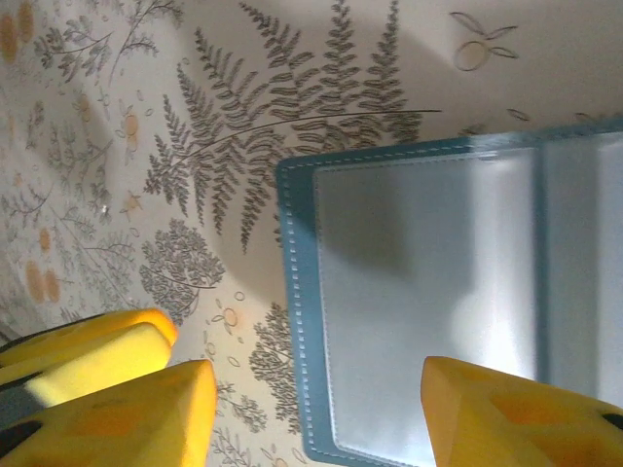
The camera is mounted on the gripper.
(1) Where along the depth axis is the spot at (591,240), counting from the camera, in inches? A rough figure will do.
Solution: 4 in
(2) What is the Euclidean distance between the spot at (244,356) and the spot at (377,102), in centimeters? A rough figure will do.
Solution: 13 cm
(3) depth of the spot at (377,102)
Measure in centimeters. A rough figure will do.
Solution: 12 cm
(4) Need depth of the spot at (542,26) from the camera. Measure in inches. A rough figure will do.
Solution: 4 in
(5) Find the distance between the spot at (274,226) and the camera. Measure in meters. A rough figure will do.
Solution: 0.16 m
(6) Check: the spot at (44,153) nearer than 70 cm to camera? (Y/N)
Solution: Y
